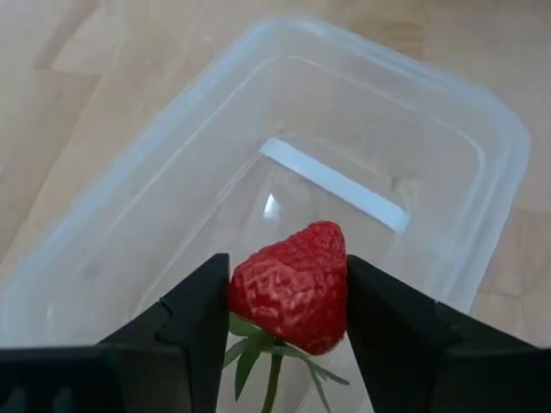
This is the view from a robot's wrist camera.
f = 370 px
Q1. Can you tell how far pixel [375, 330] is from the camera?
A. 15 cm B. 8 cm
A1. B

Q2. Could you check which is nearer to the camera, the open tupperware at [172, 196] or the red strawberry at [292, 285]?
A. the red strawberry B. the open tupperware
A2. A

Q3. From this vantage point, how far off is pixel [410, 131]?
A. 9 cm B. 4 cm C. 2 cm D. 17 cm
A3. D

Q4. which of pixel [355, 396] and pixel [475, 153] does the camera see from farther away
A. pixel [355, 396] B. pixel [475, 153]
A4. B

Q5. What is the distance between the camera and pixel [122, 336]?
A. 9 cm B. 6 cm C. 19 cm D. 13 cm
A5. B

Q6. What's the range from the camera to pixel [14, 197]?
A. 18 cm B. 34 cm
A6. A

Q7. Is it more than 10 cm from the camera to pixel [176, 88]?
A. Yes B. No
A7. A

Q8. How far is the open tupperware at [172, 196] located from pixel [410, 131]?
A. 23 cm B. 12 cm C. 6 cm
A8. B

